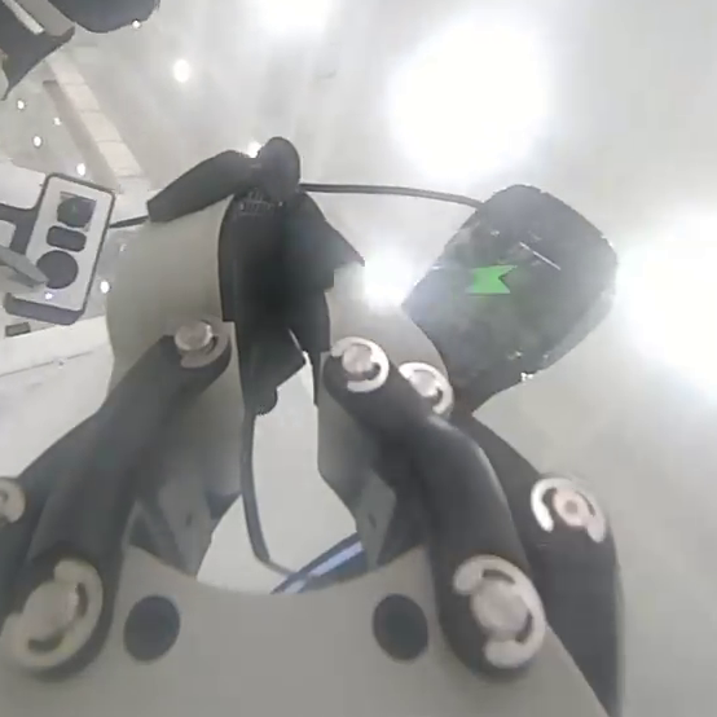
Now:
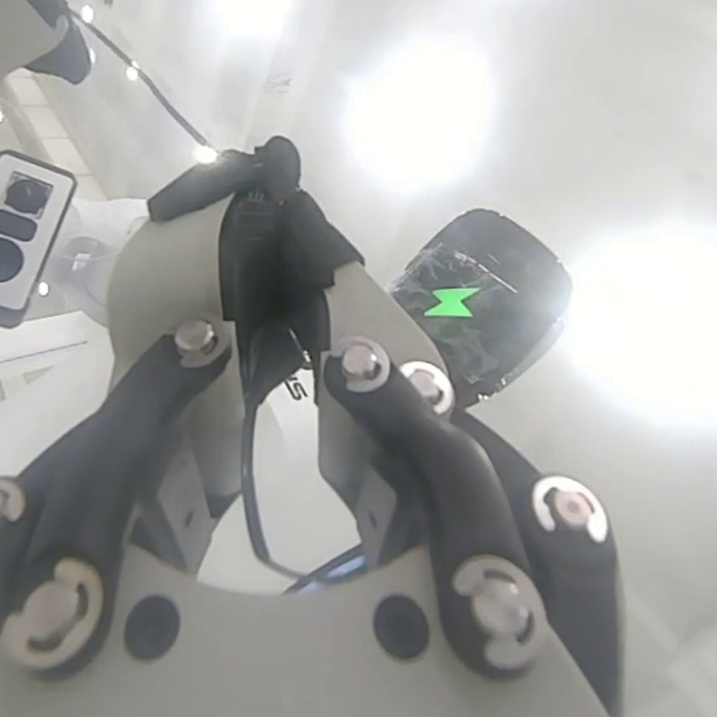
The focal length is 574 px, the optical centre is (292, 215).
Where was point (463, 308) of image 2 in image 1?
[502, 285]
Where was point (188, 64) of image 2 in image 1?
[233, 61]
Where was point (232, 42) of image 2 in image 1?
[276, 36]
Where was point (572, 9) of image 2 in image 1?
out of view
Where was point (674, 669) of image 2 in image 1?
out of view
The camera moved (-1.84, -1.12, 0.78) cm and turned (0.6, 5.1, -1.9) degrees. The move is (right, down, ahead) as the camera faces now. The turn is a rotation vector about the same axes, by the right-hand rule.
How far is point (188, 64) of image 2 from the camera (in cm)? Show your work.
Same point in image 1: (233, 61)
Lens distortion: small
Without the rotation = (233, 61) rotated by (-0.6, -5.1, 1.9) degrees = (186, 63)
Disparity in x = 186 − 188 = -2 px, too small to triangulate
Estimated depth ≈ 493.2 cm
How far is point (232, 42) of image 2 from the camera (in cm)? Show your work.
Same point in image 1: (276, 36)
Lens distortion: small
Without the rotation = (276, 36) rotated by (-0.6, -5.1, 1.9) degrees = (231, 40)
Disparity in y = 40 − 42 = -2 px, too small to triangulate
Estimated depth ≈ 465.3 cm
